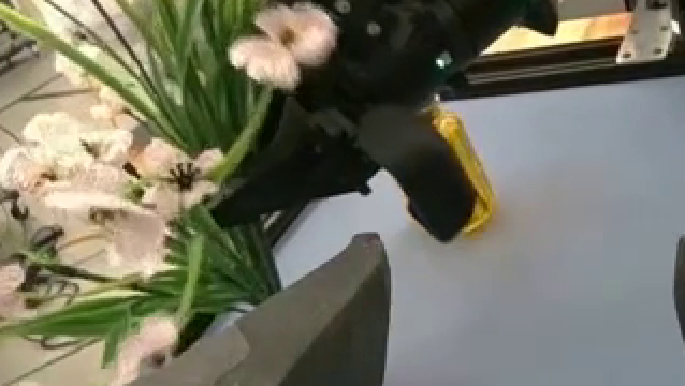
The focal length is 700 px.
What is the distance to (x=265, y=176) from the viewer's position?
0.33 meters

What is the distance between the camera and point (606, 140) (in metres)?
0.58

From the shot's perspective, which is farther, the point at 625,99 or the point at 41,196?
the point at 625,99

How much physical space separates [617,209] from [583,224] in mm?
29

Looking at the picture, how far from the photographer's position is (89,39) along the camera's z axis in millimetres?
291

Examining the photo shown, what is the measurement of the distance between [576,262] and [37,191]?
13.65 inches

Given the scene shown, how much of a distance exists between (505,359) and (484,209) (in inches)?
6.01

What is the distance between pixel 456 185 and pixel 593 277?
21.1cm

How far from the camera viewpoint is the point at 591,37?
73.1cm

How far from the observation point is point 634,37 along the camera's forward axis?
66.8cm

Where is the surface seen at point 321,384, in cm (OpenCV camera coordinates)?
(-0.2, 2.0, 7.6)

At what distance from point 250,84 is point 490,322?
0.25m

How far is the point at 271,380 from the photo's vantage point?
2.60 inches

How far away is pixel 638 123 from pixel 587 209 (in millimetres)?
122

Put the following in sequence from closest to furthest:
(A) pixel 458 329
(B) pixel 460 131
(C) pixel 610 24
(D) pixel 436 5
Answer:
1. (D) pixel 436 5
2. (A) pixel 458 329
3. (B) pixel 460 131
4. (C) pixel 610 24

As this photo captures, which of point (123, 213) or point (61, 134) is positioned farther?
point (61, 134)

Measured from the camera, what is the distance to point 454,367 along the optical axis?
44.4cm

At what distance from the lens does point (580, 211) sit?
0.51m

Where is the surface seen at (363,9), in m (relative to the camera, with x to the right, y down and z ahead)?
(0.010, -0.081, 0.308)

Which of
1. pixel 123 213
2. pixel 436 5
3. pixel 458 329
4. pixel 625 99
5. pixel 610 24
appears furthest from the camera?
pixel 610 24

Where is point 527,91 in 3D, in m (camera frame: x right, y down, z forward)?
(0.195, -0.107, 0.708)

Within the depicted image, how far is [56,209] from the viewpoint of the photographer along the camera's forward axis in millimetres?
244

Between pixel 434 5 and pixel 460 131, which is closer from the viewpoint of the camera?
pixel 434 5
